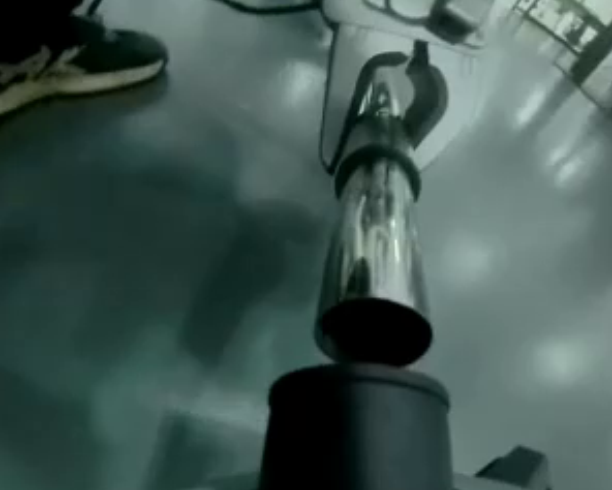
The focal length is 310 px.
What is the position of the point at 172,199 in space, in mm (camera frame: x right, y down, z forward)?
(-145, -52, 339)

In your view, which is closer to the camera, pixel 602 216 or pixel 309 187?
pixel 309 187

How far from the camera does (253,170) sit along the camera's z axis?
38.4cm

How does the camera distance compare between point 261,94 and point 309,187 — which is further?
point 261,94

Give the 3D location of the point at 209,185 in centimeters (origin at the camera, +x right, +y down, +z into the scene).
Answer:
(-10.9, -6.9, 35.9)

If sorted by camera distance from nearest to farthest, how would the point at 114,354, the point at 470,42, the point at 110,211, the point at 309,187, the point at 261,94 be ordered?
the point at 470,42 → the point at 114,354 → the point at 110,211 → the point at 309,187 → the point at 261,94

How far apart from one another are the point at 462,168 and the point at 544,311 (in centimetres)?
26.5

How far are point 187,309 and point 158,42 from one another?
0.447 m

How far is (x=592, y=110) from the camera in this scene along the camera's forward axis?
3.791 feet

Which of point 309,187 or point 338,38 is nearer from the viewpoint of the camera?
point 338,38

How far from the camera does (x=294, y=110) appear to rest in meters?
0.471

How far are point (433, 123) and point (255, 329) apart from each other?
0.738 feet

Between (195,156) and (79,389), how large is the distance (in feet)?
0.919

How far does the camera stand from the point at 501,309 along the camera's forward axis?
1.101 feet

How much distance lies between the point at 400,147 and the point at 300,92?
39.2 cm

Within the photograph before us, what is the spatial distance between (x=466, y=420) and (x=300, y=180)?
330 millimetres

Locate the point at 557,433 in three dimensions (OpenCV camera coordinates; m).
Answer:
(0.296, 0.216, 0.249)

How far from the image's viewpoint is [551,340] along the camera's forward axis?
32.2cm

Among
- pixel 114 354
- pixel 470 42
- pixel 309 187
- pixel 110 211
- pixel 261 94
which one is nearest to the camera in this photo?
pixel 470 42

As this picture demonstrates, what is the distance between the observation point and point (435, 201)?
416 millimetres

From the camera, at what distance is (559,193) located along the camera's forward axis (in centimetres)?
53.4

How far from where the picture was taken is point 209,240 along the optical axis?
0.317 m

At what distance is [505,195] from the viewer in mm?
470
